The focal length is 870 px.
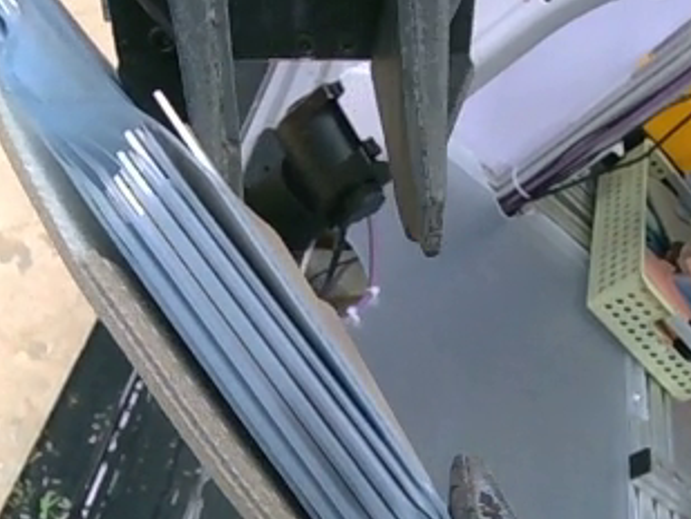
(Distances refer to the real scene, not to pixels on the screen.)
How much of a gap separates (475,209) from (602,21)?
22.9cm

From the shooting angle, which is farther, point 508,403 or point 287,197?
point 508,403

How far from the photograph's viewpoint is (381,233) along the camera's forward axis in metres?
0.809

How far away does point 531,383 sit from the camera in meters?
0.845

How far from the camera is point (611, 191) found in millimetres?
1111

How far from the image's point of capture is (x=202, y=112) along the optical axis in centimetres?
14.6

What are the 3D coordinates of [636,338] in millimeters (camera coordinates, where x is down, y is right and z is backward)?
(92, 338, -980)

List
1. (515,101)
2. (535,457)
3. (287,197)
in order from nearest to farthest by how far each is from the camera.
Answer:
(287,197) → (535,457) → (515,101)

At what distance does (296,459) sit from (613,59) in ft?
2.842

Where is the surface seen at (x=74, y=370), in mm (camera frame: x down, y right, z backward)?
(69, -166, -555)

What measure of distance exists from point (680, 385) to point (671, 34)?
0.414 m

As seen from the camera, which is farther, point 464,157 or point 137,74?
point 464,157

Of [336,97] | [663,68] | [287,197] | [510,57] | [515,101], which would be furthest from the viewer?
[515,101]

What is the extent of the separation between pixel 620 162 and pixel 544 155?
0.225 metres

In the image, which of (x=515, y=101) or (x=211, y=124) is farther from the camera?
(x=515, y=101)

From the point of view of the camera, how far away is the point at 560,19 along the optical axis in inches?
20.83

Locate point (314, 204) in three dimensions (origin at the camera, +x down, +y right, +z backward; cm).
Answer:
(-3.8, -2.1, -63.4)

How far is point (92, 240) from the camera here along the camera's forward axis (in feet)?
0.303

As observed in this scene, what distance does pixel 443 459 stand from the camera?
2.329ft

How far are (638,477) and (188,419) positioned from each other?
34.51 inches

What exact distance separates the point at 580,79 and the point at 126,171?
0.867m

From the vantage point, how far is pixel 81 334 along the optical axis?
569 millimetres

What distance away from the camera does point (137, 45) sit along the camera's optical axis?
18.7cm
